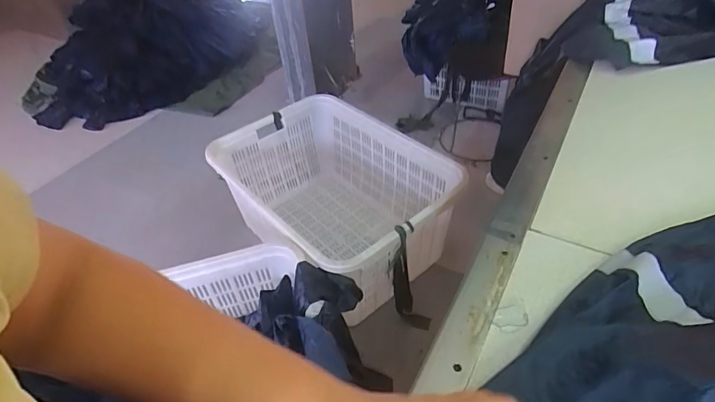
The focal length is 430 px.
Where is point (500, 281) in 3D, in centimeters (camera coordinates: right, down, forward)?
(18.2, 10.3, 55.0)

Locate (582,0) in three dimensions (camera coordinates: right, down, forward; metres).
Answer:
(0.716, -0.640, 1.396)

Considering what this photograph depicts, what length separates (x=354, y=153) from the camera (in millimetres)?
1854

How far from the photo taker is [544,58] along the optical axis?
1.311 metres

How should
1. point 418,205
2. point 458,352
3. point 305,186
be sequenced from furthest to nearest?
point 305,186, point 418,205, point 458,352

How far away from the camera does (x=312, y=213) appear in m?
1.882

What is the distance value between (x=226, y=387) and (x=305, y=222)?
1.582 metres

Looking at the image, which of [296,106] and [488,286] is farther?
[296,106]

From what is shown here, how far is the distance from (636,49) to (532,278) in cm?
77.9

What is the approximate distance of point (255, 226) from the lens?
5.560ft

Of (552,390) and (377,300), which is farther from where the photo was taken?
(377,300)

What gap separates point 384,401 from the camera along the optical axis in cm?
26.6

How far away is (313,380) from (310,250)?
0.904 meters

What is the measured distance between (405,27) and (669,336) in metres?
2.570

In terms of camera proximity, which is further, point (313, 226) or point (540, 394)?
point (313, 226)

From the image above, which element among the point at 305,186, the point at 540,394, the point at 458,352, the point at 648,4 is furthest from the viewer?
the point at 305,186

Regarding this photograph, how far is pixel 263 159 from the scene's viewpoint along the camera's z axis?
1.755 meters

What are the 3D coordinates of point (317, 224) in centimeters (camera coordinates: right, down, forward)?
(-17.6, 10.3, 185.3)

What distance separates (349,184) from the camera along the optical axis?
1955 mm

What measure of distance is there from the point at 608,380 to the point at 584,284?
14.9 cm

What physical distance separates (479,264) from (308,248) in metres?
0.672

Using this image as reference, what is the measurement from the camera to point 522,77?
146.4cm

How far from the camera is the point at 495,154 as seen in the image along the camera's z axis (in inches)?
89.19
